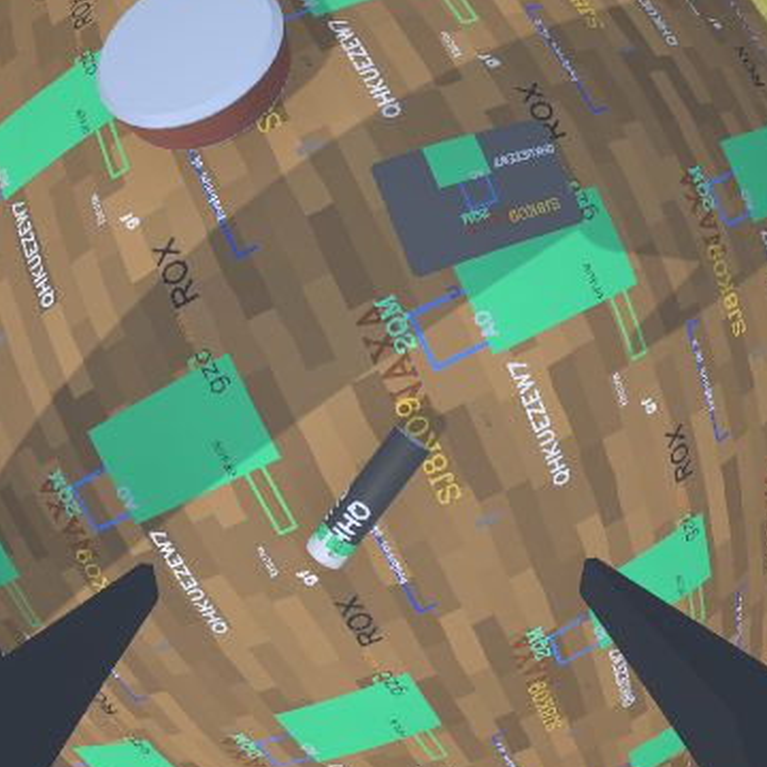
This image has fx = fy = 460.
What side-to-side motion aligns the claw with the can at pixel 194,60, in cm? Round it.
My estimate is 7cm left.
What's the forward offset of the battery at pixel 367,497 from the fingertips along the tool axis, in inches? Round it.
Close to 3in.
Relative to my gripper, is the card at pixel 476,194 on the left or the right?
Pretty sure it's right.
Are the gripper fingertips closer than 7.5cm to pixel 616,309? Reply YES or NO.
NO
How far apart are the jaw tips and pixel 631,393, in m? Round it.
Distance is 0.17m.
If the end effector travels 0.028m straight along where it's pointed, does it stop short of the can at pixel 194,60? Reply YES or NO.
YES
